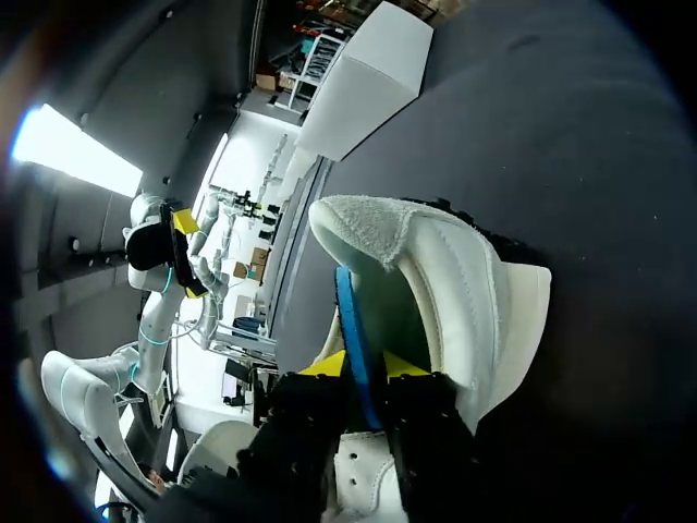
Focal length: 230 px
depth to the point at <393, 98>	304 millimetres
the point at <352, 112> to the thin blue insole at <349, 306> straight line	414 millimetres
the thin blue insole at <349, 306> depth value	99 millimetres
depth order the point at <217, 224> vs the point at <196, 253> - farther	The point at <217, 224>
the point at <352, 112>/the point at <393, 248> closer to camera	The point at <393, 248>
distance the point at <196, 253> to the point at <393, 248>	1446 millimetres
